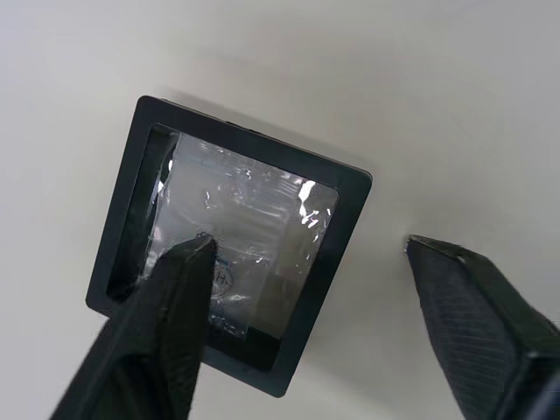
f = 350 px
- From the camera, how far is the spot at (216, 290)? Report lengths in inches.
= 4.0
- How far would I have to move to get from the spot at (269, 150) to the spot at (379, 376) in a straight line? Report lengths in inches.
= 2.8
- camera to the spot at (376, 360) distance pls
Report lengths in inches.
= 3.9
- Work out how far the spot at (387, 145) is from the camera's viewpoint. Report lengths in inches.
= 3.8
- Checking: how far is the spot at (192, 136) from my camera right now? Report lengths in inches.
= 3.7
